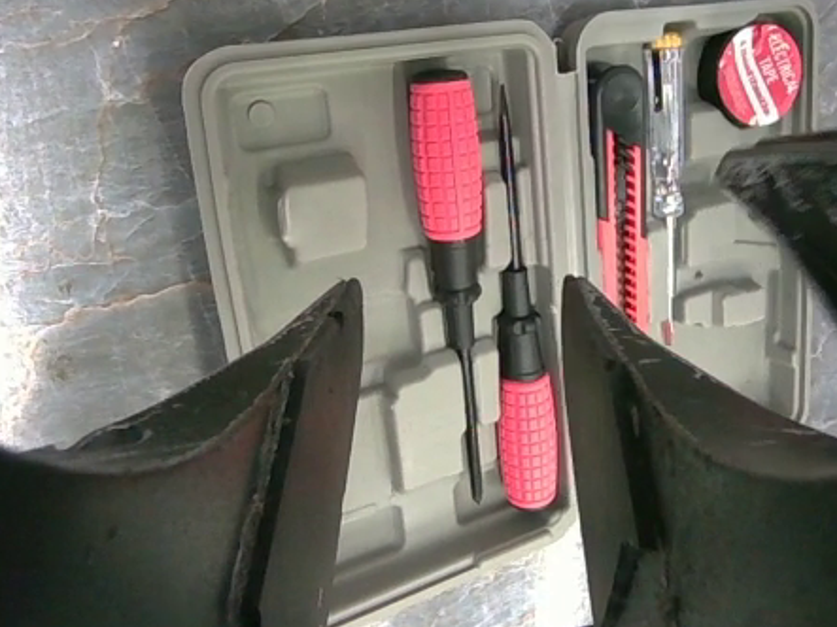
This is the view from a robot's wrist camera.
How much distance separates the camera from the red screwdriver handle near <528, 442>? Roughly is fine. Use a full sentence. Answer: From where the picture was taken, the red screwdriver handle near <528, 442> is about 0.28 meters away.
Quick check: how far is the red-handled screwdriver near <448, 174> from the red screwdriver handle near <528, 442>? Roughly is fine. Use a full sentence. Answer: Between the red-handled screwdriver near <448, 174> and the red screwdriver handle near <528, 442>, the distance is 0.11 meters.
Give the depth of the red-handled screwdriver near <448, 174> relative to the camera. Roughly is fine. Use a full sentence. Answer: Seen from the camera, the red-handled screwdriver near <448, 174> lies at a depth of 0.24 meters.
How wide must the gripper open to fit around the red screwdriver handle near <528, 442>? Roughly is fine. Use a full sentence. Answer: The real-world width of the red screwdriver handle near <528, 442> is close to 0.02 meters.
